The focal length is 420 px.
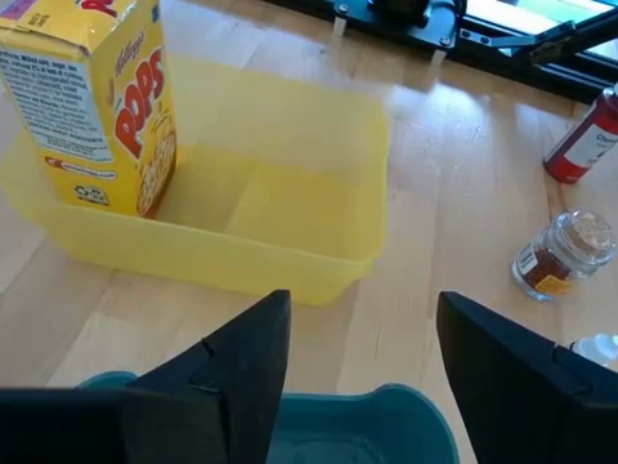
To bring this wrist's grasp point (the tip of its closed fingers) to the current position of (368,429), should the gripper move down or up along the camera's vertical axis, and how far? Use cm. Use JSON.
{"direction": "down", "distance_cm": 7.5}

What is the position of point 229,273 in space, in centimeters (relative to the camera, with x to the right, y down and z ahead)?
(-4.3, 2.3, 23.2)

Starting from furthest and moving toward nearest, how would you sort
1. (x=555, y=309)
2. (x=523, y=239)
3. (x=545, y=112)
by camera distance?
(x=545, y=112), (x=523, y=239), (x=555, y=309)

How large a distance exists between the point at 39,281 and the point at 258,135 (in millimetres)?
161

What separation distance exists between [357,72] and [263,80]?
164 millimetres

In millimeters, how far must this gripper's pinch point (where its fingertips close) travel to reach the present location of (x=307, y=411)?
104

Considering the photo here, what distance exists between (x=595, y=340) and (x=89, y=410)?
26.6 centimetres

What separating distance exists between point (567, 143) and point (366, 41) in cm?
21.9

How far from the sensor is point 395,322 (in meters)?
0.255

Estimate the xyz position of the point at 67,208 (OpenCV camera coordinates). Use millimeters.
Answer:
(-110, -11, 194)

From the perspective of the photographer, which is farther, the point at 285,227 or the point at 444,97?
the point at 444,97

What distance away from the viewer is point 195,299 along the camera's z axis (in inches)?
9.59

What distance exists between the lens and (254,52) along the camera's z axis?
388 millimetres

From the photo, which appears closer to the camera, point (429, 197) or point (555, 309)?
point (555, 309)

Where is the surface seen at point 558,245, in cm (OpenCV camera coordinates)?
(15.5, 0.8, 25.1)

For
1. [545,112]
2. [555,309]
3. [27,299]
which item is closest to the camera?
[27,299]

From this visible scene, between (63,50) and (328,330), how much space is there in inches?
7.27

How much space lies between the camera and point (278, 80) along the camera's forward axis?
262 mm

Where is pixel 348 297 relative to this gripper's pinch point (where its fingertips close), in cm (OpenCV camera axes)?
(1.1, 2.1, 15.1)

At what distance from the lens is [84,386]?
0.154m

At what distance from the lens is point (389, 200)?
311 millimetres

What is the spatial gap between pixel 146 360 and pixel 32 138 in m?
0.121

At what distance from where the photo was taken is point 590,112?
1.042ft

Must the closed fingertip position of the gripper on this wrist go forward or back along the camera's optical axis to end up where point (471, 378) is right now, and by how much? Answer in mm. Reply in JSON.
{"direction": "back", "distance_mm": 25}

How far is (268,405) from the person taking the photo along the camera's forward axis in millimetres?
83

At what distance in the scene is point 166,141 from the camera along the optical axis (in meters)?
0.259

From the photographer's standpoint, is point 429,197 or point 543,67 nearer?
point 429,197
